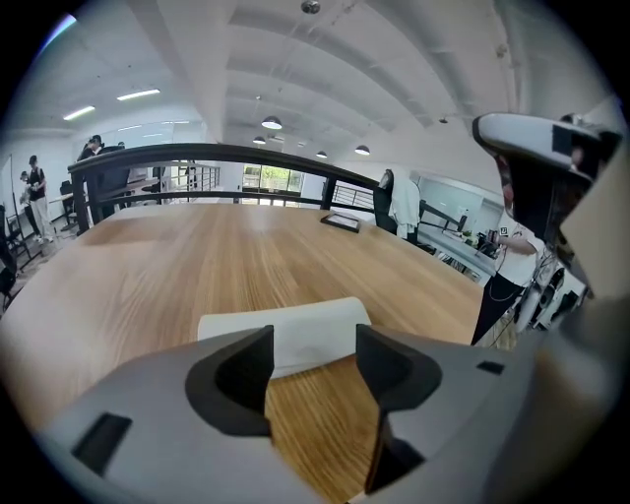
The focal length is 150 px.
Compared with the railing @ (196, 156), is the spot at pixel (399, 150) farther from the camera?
Yes.
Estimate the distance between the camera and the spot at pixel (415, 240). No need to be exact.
40 inches.
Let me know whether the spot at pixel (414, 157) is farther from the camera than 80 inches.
Yes.
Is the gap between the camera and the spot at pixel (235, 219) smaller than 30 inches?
Yes.
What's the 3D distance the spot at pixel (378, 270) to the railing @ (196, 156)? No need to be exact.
34 inches.
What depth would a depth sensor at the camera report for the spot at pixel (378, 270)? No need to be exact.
12 inches.
